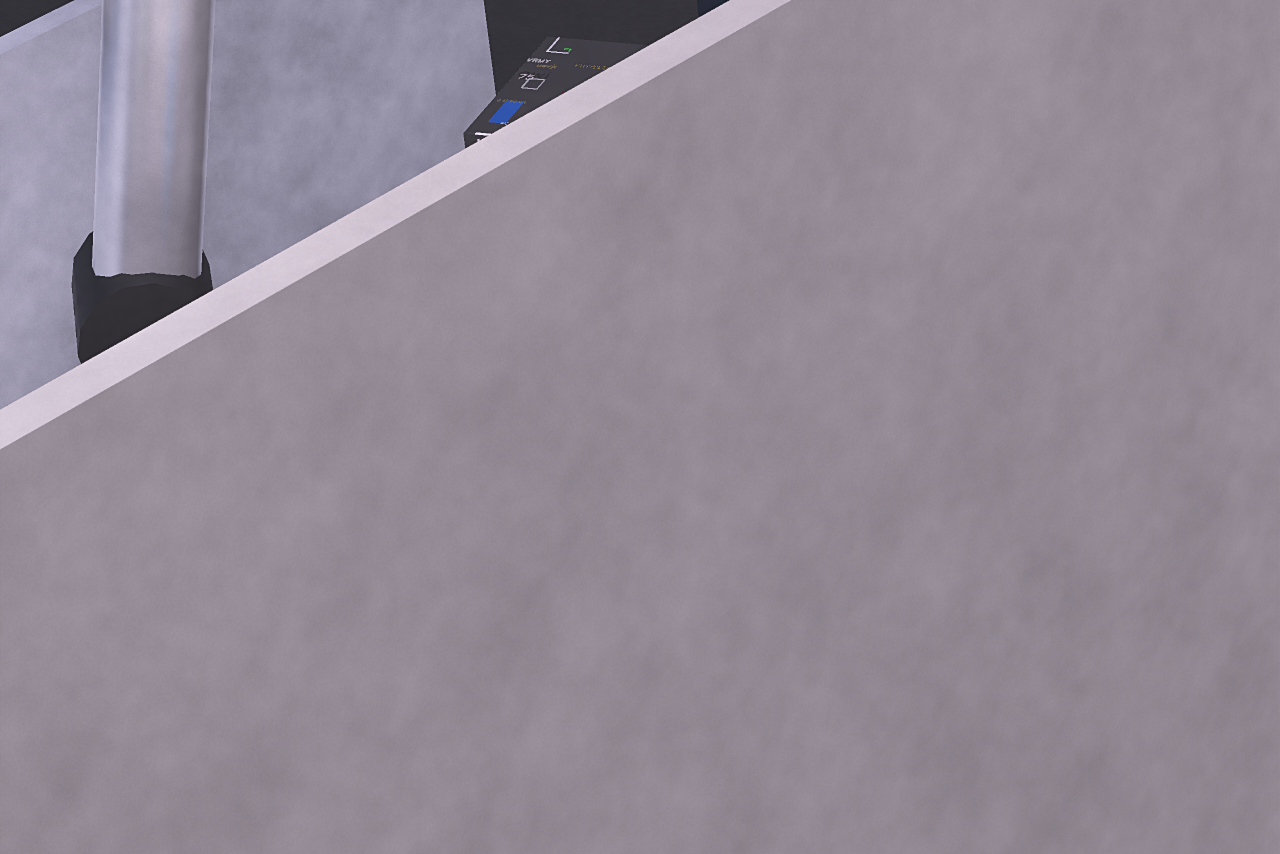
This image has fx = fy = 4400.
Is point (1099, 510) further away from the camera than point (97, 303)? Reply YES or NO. NO
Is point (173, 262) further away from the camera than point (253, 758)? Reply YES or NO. YES
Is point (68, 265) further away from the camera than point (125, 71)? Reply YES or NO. YES
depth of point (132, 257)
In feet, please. Roughly 8.0ft.
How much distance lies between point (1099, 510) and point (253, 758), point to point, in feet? 1.6ft
